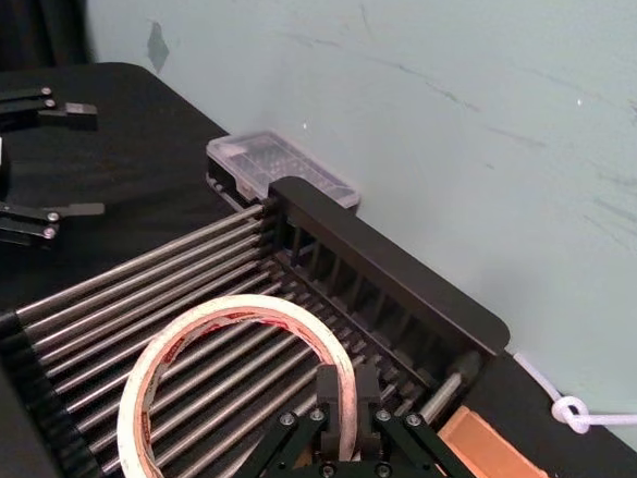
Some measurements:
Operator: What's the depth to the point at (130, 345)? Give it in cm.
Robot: 30.5 cm
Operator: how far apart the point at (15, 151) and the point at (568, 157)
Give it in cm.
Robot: 55.0 cm
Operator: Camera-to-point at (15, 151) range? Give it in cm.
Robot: 49.0 cm
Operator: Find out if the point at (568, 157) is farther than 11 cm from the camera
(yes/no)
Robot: yes
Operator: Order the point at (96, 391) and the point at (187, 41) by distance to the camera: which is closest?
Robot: the point at (96, 391)
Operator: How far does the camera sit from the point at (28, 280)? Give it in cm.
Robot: 35.6 cm
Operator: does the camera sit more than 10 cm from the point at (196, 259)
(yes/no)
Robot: yes
